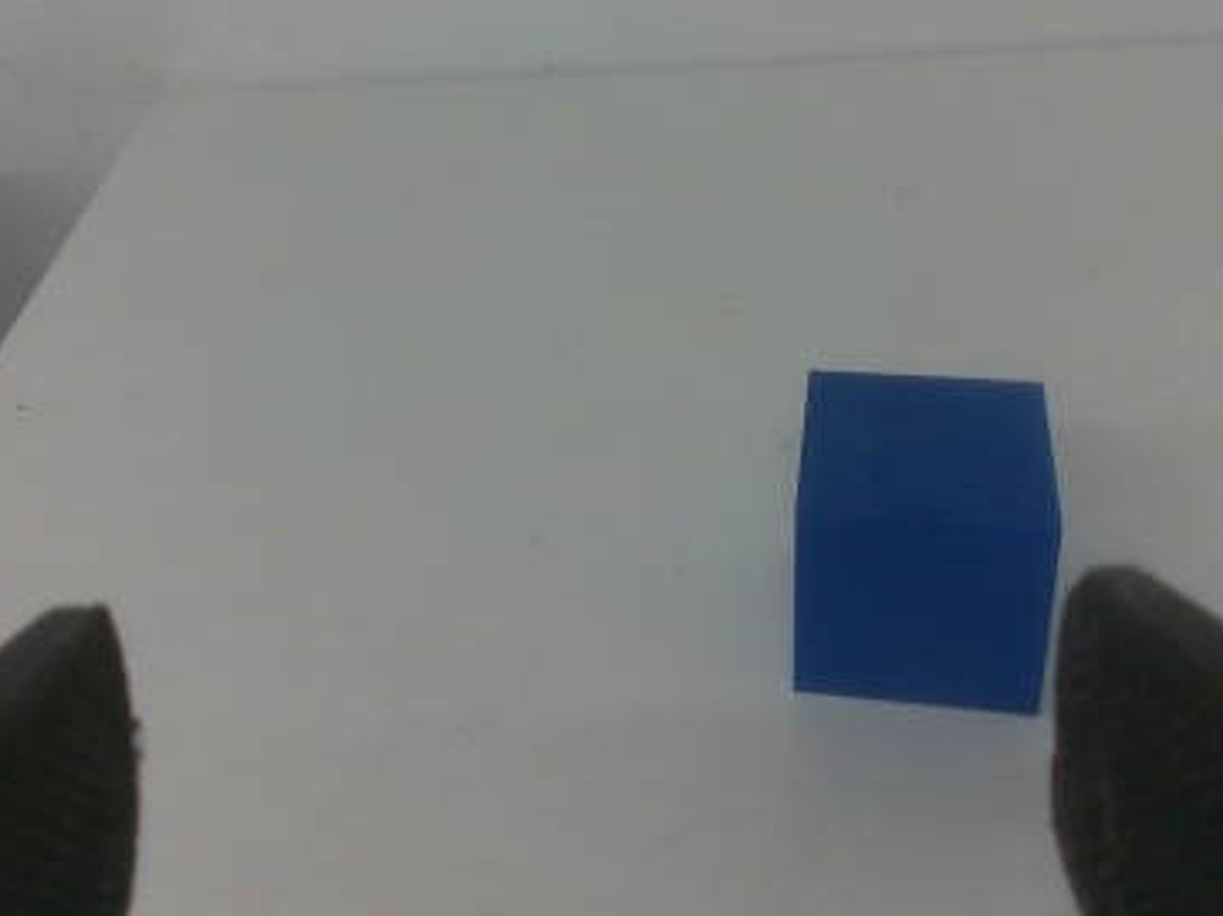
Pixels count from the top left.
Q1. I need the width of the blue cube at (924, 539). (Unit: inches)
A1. 2in

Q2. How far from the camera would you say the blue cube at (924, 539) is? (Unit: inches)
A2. 12in

